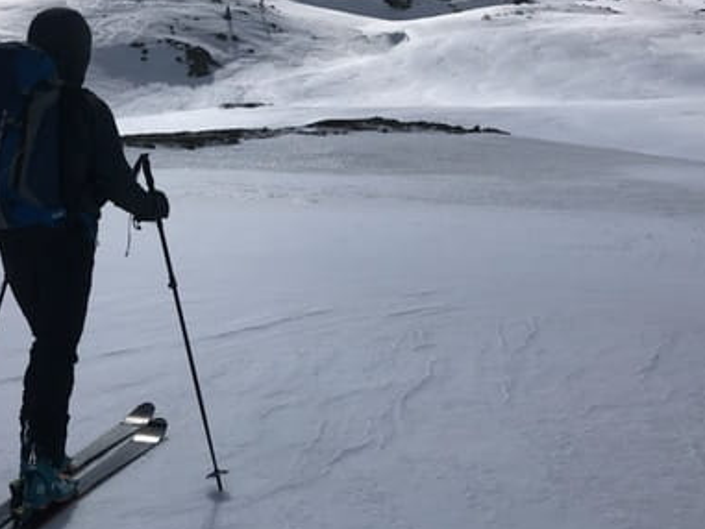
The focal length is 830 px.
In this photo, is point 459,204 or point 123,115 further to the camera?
point 123,115

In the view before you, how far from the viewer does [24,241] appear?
10.7 ft

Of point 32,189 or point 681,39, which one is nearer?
point 32,189

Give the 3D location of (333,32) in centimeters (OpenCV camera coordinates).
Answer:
(-126, -1599, 5631)

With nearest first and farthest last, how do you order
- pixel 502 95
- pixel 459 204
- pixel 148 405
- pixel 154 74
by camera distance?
pixel 148 405 → pixel 459 204 → pixel 502 95 → pixel 154 74

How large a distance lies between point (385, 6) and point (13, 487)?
71575 millimetres

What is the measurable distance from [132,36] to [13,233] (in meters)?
48.6

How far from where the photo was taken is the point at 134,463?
4.17m

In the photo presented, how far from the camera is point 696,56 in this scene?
38703 millimetres

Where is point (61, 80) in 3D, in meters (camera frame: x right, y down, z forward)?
(-1.20, -0.76, 3.29)

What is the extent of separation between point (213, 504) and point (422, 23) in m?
57.2

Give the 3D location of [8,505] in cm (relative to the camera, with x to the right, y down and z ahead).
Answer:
(-154, 108, 364)

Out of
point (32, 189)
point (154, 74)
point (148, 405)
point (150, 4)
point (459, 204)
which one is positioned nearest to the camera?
point (32, 189)

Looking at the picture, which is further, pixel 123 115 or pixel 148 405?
pixel 123 115

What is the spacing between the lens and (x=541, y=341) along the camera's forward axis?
6.21 m

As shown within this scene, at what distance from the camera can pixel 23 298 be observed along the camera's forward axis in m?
3.41

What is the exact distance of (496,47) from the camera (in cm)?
4409

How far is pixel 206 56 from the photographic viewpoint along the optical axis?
157ft

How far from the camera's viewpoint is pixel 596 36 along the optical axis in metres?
43.7

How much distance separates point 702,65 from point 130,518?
38380 mm

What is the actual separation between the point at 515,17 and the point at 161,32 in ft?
72.9

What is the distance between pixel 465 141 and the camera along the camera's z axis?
66.8ft

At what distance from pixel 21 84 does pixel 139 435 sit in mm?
2122
